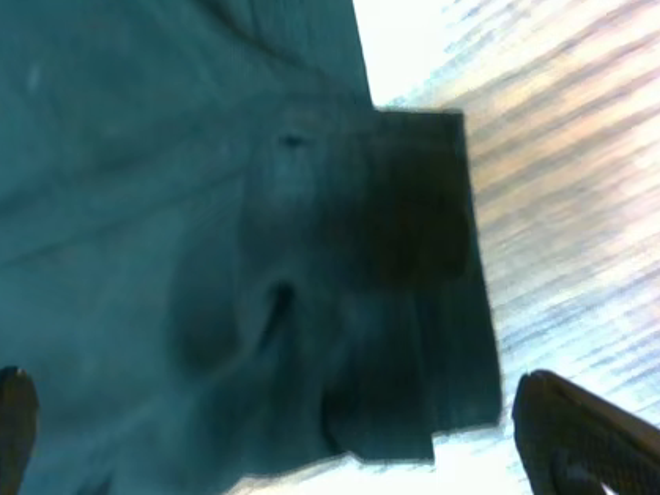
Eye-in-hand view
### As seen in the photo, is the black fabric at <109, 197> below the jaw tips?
no

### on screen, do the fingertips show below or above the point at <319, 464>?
above

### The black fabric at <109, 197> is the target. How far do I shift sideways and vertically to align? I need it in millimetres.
left 57 mm, then up 2 mm

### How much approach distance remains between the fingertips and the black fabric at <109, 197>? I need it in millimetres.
about 88 mm

